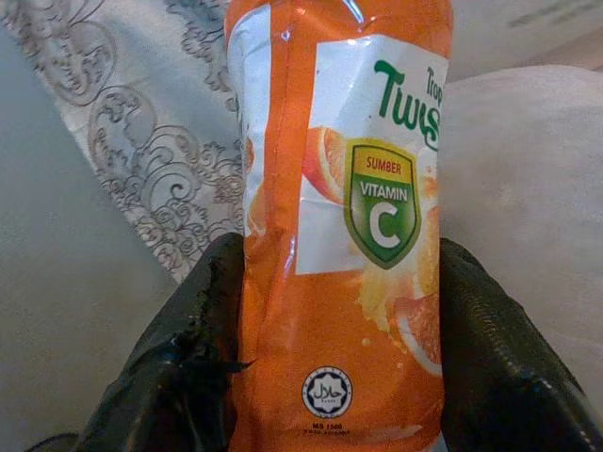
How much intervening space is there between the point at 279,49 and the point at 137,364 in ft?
0.200

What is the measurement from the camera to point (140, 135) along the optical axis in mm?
457

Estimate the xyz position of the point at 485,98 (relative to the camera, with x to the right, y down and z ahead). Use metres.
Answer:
(0.139, -0.094, 0.290)

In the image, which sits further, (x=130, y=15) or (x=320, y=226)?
(x=130, y=15)

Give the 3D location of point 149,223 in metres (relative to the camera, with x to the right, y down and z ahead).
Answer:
(-0.188, 0.000, 0.478)

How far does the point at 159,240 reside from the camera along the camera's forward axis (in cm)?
48.2

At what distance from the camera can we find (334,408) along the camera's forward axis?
2.59 inches

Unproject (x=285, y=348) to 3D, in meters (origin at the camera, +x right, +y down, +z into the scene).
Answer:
(-0.003, 0.022, 0.067)

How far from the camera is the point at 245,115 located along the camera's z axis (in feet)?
0.255

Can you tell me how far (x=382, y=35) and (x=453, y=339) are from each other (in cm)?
5.9

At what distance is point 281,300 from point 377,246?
0.020 m

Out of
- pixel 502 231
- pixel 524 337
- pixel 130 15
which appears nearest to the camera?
pixel 524 337

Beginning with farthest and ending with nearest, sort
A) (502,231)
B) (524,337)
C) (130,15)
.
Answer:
(130,15)
(502,231)
(524,337)

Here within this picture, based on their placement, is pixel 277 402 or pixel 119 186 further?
pixel 119 186

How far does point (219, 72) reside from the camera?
469mm

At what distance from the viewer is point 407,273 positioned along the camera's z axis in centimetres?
7.1

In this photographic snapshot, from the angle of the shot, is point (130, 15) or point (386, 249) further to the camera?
point (130, 15)

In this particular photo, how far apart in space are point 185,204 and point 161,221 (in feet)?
0.117

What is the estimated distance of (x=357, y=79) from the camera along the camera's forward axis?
71mm

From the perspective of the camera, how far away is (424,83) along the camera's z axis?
0.255 ft

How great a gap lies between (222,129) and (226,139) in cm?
1.4

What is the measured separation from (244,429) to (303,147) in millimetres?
52

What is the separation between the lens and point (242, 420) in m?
0.070
